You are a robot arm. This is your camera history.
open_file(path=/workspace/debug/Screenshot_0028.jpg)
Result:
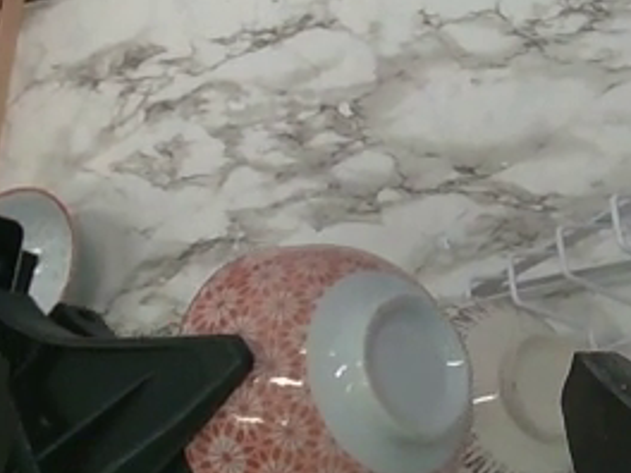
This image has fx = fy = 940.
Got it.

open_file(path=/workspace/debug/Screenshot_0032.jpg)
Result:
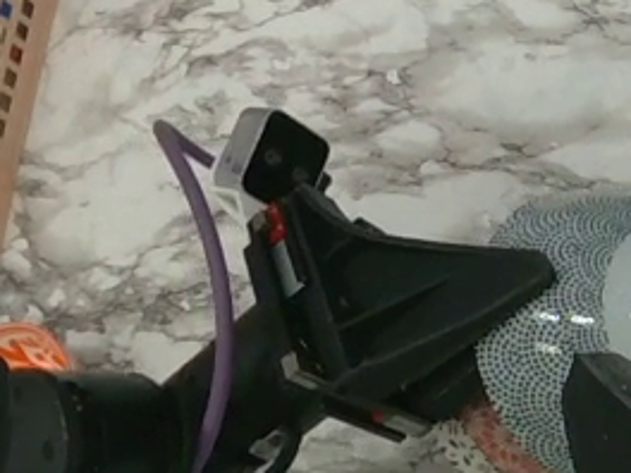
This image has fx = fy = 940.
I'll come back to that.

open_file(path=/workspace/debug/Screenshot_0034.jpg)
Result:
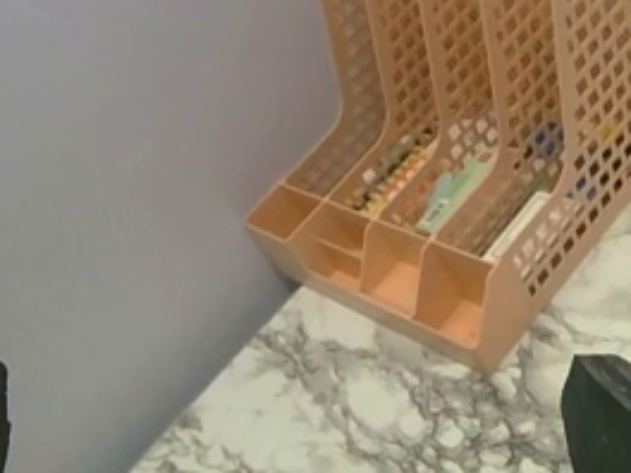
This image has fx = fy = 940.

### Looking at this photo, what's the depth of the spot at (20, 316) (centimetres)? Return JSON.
{"result_cm": 91.0}

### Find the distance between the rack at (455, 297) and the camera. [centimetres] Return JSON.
{"result_cm": 88.9}

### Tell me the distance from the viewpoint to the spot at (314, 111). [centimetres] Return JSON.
{"result_cm": 105.9}

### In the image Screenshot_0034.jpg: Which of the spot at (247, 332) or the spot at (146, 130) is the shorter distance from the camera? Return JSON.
{"result": "spot at (146, 130)"}

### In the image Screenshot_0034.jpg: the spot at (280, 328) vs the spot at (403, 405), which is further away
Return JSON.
{"result": "spot at (280, 328)"}

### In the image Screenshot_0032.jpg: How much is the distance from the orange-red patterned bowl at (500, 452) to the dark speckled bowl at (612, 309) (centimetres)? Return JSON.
{"result_cm": 9.4}

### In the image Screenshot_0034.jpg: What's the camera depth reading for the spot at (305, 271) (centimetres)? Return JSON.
{"result_cm": 100.7}

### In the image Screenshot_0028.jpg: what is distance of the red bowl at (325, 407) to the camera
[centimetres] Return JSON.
{"result_cm": 28.8}

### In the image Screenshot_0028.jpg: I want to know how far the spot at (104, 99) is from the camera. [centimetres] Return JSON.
{"result_cm": 73.8}

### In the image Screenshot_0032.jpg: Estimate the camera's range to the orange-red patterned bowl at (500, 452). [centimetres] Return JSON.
{"result_cm": 37.9}

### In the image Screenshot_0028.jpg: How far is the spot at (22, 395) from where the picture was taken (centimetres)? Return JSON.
{"result_cm": 32.4}

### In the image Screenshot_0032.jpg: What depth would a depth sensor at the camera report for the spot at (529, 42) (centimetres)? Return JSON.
{"result_cm": 58.6}

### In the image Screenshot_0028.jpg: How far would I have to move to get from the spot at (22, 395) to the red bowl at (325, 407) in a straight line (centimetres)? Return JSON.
{"result_cm": 11.0}

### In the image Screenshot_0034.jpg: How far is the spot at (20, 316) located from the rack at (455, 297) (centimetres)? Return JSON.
{"result_cm": 41.8}

